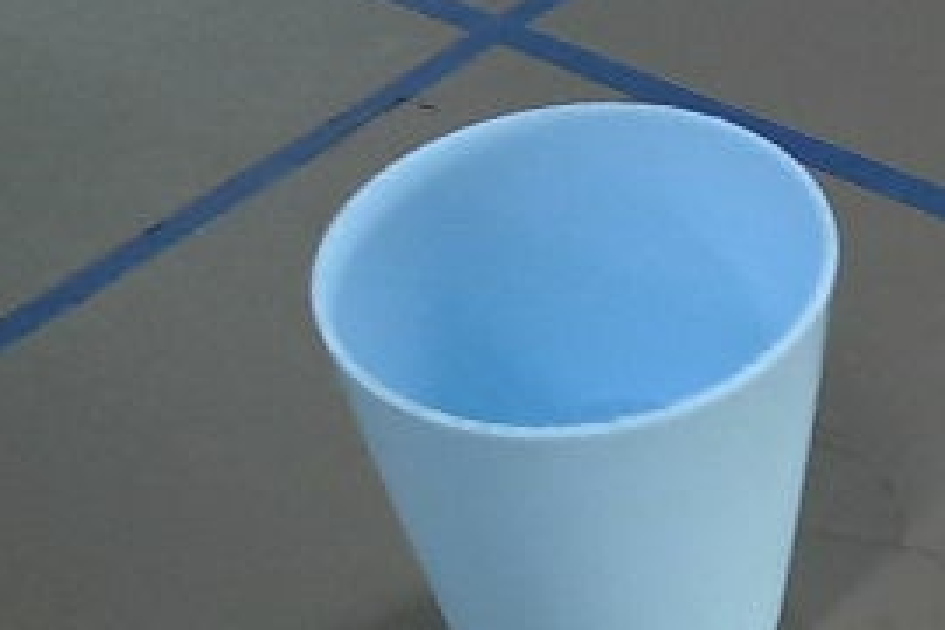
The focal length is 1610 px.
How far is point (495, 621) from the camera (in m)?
0.251
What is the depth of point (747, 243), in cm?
24.1
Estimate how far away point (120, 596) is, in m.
0.302
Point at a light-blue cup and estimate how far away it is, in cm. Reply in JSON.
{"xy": [579, 439], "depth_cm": 21.1}
